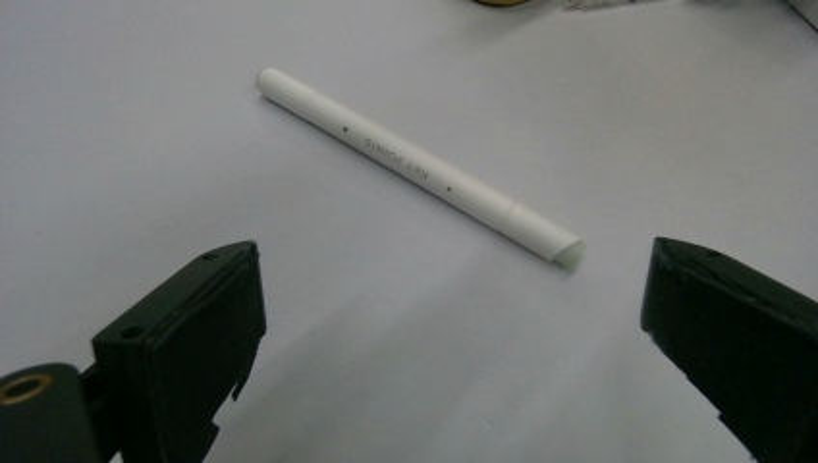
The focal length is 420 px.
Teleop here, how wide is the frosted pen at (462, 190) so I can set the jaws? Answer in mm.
11 millimetres
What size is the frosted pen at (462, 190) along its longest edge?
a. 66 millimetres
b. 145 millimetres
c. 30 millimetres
b
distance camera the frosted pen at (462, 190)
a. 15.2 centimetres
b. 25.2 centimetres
a
